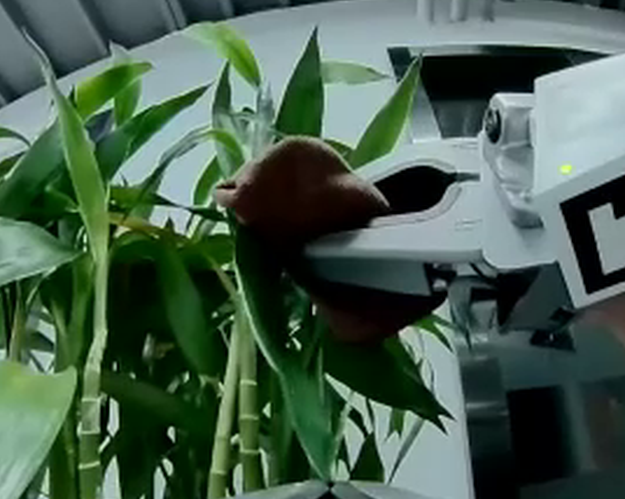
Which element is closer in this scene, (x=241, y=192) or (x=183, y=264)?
(x=241, y=192)

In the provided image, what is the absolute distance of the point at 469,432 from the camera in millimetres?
532

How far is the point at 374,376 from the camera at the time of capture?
333 mm

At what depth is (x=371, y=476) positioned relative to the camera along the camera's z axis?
0.389 meters

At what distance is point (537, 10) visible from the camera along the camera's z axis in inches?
57.19

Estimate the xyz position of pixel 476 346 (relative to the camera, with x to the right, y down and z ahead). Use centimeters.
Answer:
(31.8, 18.0, 61.7)

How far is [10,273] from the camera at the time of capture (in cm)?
17.3

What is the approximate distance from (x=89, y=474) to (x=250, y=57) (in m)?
0.501

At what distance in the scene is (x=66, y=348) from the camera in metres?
0.226

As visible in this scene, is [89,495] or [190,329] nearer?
[89,495]

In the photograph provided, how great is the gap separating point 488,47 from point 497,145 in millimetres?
1366

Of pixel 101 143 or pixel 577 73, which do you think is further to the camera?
pixel 101 143

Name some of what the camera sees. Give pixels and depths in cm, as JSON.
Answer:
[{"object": "cloth", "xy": [295, 192], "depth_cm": 17.2}]

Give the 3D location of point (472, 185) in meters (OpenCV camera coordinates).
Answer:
(0.078, -0.033, 0.166)

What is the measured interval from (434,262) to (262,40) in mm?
1718

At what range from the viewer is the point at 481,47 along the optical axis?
1.178 meters

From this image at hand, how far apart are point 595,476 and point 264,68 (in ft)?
5.458

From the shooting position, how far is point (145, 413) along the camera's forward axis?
29.1 centimetres
